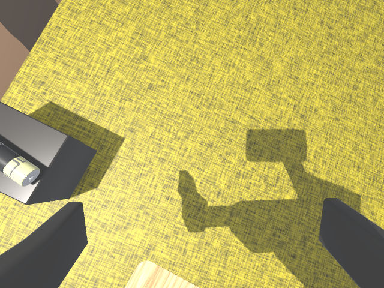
How far is the box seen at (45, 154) in front of your fingers, counting only the gripper's forward direction, in metres? Digits only.
=> 0.070
Is the box sitting left or right of the fingertips?
=> left
